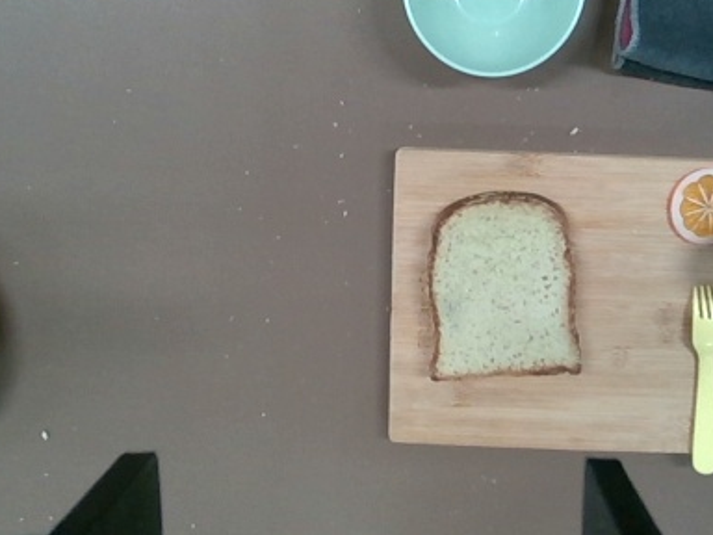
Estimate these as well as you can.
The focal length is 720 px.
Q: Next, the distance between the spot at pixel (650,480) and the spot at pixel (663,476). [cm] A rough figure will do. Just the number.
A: 1
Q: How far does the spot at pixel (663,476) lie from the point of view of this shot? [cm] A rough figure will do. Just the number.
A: 59
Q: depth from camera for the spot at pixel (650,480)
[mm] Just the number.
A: 591
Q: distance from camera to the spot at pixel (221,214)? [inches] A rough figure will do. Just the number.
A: 22
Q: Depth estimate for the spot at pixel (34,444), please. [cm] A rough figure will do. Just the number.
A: 65
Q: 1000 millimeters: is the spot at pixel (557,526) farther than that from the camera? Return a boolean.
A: False
